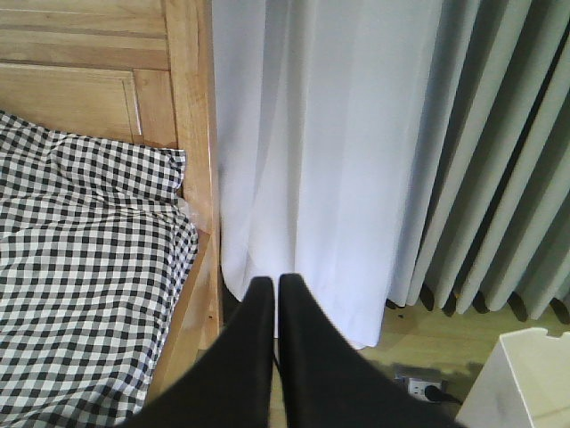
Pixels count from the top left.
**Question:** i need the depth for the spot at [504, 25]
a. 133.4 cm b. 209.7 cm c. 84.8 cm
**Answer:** c

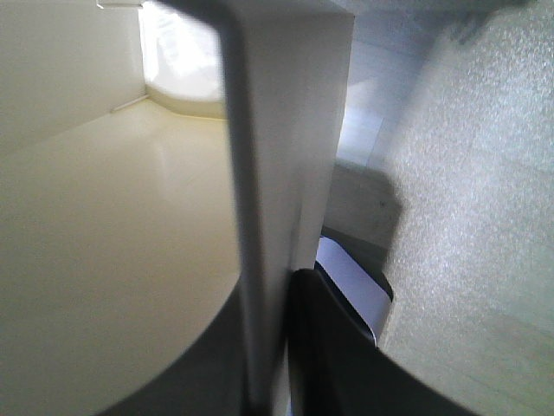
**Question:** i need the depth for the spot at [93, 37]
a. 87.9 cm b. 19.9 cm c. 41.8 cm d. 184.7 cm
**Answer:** c

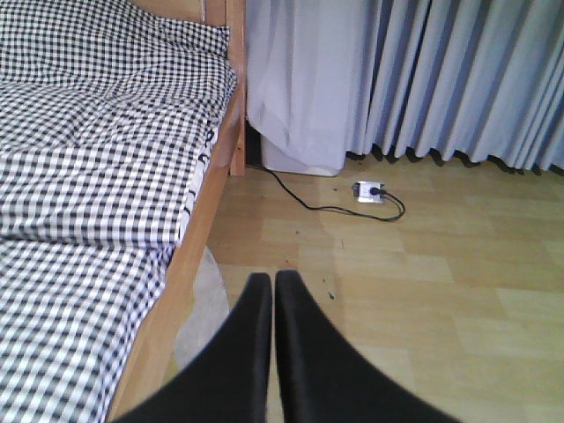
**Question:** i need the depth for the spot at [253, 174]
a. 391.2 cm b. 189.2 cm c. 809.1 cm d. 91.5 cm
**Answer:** b

